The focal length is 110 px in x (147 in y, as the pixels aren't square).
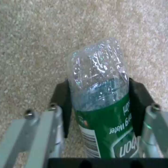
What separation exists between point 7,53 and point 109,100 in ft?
0.351

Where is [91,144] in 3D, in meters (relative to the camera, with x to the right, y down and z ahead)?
(0.007, 0.043, 0.108)

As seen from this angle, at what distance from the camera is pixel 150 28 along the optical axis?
17.1 cm

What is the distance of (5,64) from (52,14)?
6.4 cm

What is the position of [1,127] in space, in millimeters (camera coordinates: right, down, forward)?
(-79, 31, 110)

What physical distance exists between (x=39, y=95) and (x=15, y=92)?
22 millimetres

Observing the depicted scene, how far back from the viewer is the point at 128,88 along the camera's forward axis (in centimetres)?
11.0

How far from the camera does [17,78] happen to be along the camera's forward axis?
118 millimetres

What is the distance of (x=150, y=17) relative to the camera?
0.558ft

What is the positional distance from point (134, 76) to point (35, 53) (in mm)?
135

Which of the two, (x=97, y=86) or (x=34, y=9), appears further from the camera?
(x=34, y=9)

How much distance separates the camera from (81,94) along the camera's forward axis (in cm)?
10.3

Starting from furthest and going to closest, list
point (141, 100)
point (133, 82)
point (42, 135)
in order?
point (133, 82) → point (141, 100) → point (42, 135)

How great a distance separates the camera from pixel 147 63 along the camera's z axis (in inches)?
6.73

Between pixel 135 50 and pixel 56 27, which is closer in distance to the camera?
pixel 56 27

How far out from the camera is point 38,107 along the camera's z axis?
12.2 cm

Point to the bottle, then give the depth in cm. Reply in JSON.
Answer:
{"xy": [102, 93], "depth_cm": 9.8}

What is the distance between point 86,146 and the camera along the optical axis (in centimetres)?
11.2
